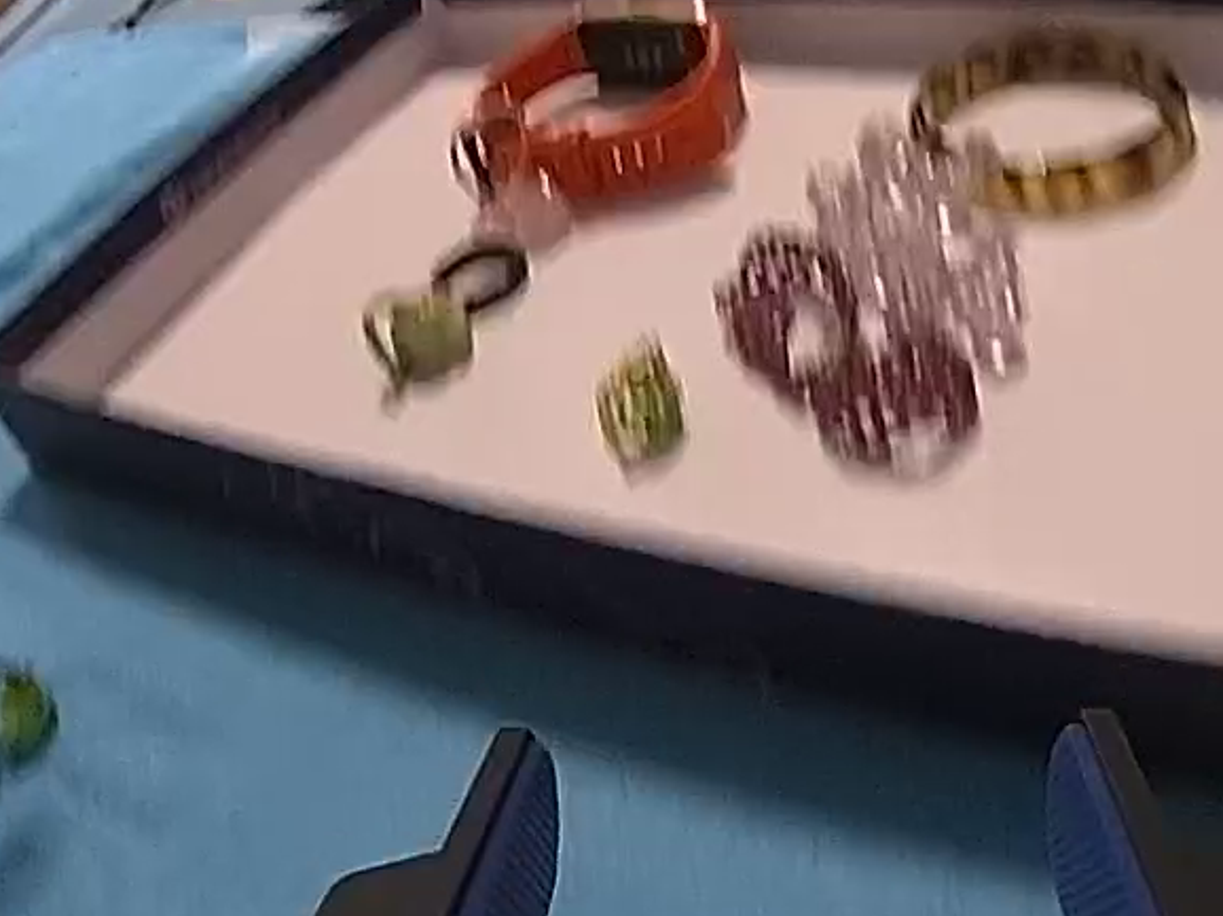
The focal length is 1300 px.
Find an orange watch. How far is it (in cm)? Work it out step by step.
Pixel: (665, 47)
Edges: (454, 149), (739, 58)
Size in the image = √((739 - 454)² + (149 - 58)²) = 299 px
Actual size ≈ 7.0 cm
Depth = focal length · actual size / size in the image = 1300 · 7.0 / 299 = 30.4 cm
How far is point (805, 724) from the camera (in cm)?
18.1
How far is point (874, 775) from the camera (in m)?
0.173
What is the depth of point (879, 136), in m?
0.267
